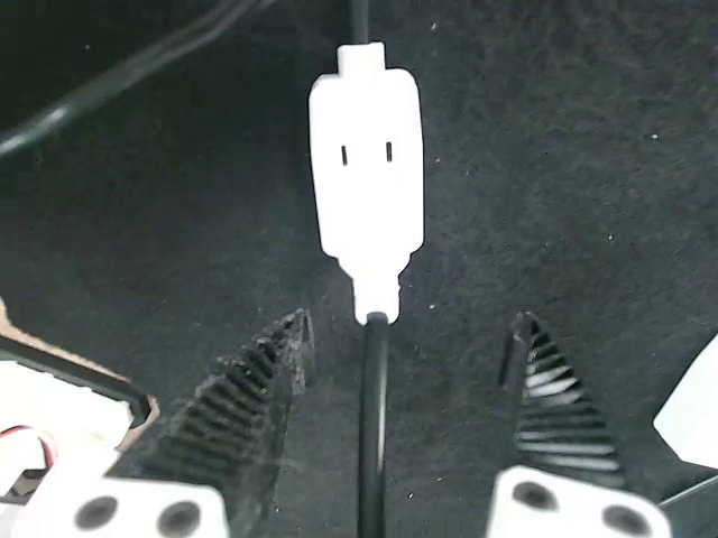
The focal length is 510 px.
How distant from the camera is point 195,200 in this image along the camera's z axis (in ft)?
0.528

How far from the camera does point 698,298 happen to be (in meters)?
0.174

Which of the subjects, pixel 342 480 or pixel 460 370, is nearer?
pixel 460 370

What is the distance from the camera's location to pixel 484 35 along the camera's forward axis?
136mm

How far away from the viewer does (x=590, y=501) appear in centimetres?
7.4

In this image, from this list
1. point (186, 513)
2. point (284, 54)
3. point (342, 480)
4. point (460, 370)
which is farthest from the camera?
point (342, 480)

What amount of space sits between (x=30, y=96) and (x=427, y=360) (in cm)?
15.3

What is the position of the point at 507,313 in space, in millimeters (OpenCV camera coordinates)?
(54, 18, 178)

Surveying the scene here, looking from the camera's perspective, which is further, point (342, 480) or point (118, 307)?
point (342, 480)

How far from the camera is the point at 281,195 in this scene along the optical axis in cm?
15.9

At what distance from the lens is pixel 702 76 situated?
0.458 feet

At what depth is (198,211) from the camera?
0.162m

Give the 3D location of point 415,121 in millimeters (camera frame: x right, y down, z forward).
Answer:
(16, -37, 134)

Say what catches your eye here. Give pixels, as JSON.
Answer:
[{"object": "black cord", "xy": [375, 426]}]

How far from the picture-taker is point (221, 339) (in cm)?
18.5

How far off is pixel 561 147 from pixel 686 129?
3.5cm

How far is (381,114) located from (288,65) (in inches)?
1.24

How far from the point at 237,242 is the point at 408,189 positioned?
0.062 m
